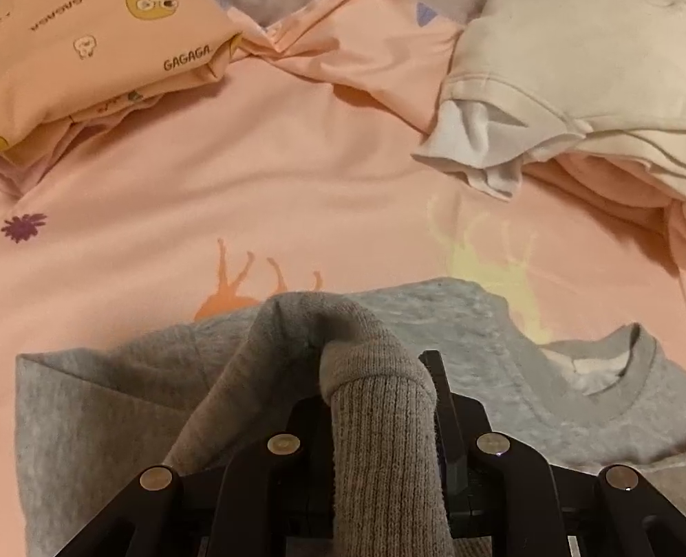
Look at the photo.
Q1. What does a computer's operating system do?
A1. It manages the computer's hardware and lets other programs run on it.

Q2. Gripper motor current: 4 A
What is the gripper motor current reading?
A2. 4 A

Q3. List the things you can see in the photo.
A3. grey top, black gripper, pink patterned sheet, folded orange fabric, cream-coloured clothing

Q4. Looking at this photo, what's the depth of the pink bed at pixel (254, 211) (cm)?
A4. It's 21.8 centimetres away.

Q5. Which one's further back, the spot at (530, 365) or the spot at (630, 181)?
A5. The spot at (630, 181) is further.

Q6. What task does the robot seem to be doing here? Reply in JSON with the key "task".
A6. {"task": "folding clothes"}

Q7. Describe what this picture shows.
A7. A black gripper is holding the ribbed cuff of a grey long-sleeved top laid on a pink patterned sheet, with other folded fabric items nearby.

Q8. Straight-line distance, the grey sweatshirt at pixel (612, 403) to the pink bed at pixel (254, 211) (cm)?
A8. It comes to 23.6 centimetres.

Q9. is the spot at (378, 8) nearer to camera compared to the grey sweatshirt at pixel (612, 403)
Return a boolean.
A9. False

